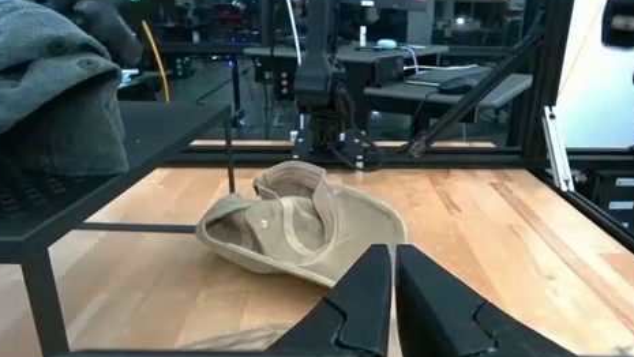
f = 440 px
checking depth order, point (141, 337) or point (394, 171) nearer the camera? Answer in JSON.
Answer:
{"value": "point (141, 337)"}
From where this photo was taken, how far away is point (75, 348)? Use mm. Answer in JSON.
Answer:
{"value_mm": 362}
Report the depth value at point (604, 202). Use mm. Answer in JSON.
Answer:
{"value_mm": 793}
